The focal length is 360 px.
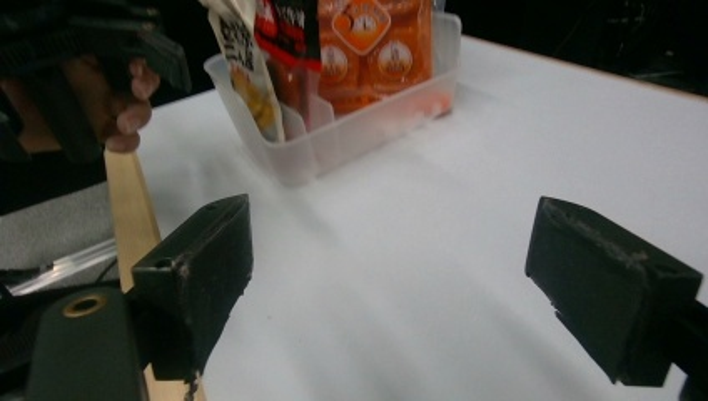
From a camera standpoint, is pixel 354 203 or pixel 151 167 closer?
pixel 354 203

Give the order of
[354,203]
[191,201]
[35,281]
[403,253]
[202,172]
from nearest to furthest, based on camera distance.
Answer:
[403,253] < [354,203] < [191,201] < [202,172] < [35,281]

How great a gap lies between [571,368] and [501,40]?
5.307 ft

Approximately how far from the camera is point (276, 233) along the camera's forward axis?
0.961 feet

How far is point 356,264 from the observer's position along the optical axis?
25.9 cm

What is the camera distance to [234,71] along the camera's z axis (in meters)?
0.34

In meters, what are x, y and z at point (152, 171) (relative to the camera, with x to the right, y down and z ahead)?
(-0.216, -0.031, 0.390)

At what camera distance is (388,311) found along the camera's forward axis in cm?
22.7

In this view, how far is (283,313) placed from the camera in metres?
0.24

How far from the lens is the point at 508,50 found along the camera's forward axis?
1.690 ft

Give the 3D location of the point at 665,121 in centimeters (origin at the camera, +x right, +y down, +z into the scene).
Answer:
(29.5, -7.4, 34.0)

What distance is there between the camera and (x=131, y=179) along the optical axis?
408 mm

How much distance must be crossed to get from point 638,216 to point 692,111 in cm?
18.0

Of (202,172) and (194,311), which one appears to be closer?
(194,311)

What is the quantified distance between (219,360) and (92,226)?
1.44m

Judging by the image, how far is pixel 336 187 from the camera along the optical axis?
328 mm

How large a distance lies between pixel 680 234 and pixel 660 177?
0.06m

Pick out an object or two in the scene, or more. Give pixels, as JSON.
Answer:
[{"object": "clear plastic bin", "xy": [334, 144]}]
